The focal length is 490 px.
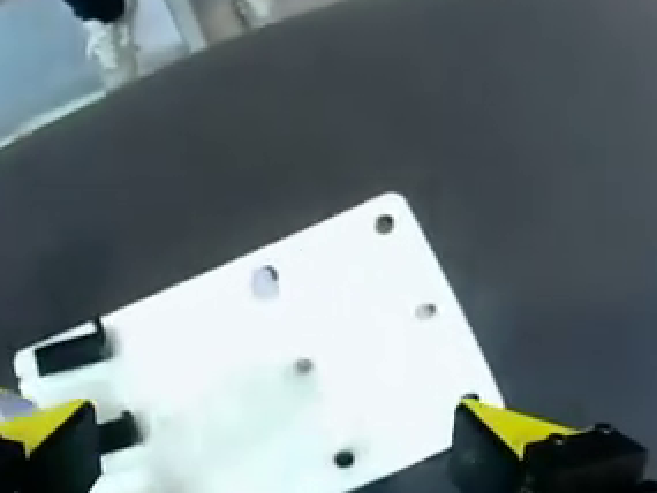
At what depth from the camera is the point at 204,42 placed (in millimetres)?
1152

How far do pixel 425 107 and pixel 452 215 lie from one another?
0.279 feet

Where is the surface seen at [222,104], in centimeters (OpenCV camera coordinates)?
(-7.9, -10.7, 35.2)

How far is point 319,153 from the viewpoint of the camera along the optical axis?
0.333m

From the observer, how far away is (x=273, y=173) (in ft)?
1.085

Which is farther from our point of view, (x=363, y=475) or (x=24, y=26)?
(x=24, y=26)

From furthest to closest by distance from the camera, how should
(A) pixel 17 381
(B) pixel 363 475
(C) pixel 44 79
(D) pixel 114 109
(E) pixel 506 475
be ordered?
(C) pixel 44 79 → (D) pixel 114 109 → (A) pixel 17 381 → (B) pixel 363 475 → (E) pixel 506 475

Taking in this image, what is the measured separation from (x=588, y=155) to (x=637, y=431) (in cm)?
19.6

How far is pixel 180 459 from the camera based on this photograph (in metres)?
0.272

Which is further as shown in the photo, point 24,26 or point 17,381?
point 24,26

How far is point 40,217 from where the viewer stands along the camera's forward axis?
1.096 feet

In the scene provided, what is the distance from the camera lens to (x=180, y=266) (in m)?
0.315

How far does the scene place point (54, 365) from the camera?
275mm

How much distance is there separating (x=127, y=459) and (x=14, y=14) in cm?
176.3

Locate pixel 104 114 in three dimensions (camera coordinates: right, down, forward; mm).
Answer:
(-182, -109, 360)

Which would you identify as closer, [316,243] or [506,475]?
[506,475]

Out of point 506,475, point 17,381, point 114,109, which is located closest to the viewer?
point 506,475

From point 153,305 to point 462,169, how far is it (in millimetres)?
225

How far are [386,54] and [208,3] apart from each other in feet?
3.784

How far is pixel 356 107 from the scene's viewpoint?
13.47 inches

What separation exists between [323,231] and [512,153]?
14.5 centimetres

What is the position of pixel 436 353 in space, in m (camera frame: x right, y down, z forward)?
(0.064, 0.063, 0.280)

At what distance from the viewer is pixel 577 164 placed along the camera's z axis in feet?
1.035
